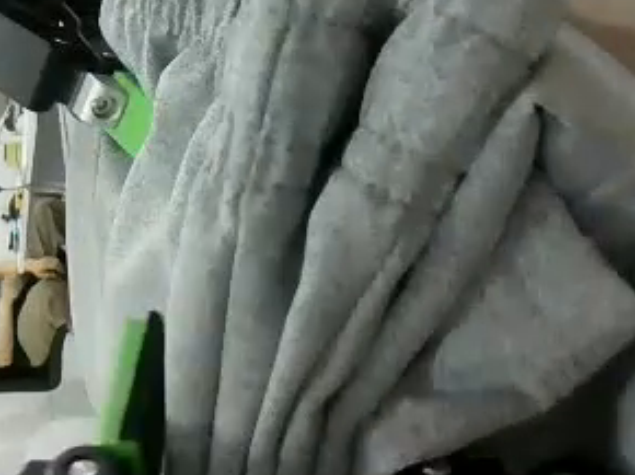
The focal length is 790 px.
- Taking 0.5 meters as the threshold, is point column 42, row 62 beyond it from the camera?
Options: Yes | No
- No
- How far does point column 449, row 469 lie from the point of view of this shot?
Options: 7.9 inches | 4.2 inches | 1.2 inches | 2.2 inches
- 4.2 inches
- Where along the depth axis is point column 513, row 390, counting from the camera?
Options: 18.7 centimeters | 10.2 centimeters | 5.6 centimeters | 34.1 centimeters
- 10.2 centimeters
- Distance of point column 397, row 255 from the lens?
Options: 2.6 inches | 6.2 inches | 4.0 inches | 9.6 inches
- 4.0 inches
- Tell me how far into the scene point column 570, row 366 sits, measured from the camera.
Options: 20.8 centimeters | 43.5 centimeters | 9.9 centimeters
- 9.9 centimeters
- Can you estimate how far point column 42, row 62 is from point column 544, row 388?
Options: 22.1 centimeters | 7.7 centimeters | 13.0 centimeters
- 22.1 centimeters
